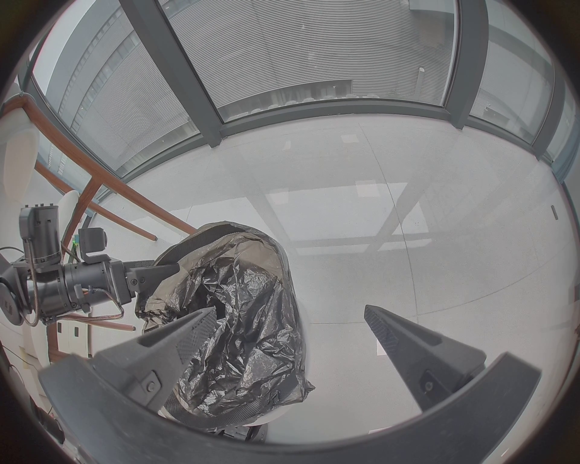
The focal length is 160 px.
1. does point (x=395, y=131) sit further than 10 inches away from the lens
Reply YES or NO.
YES.
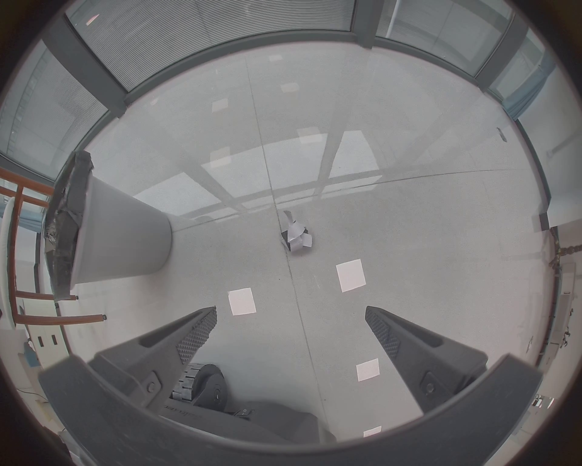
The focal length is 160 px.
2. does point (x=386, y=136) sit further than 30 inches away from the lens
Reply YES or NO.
NO.
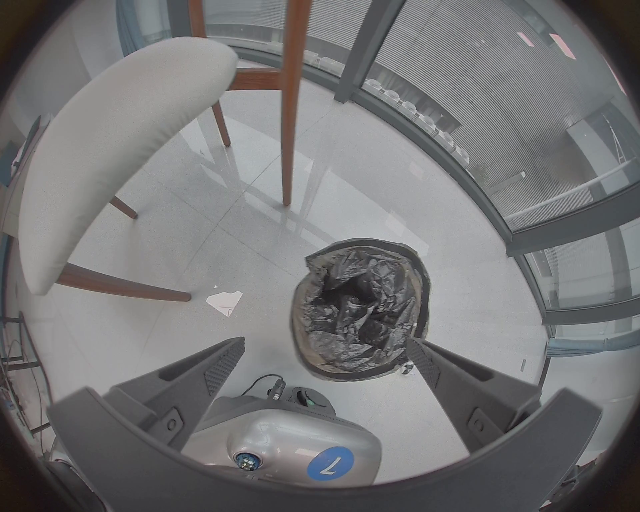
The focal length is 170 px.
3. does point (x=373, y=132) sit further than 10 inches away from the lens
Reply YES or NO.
YES.
